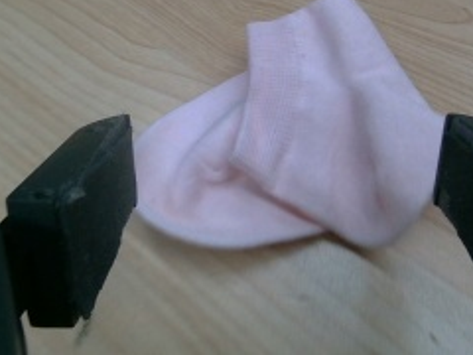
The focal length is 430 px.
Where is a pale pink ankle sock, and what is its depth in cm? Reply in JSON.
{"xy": [294, 156], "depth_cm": 14.4}
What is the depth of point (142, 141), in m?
0.164
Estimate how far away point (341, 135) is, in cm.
14.5
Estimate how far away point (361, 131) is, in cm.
14.3
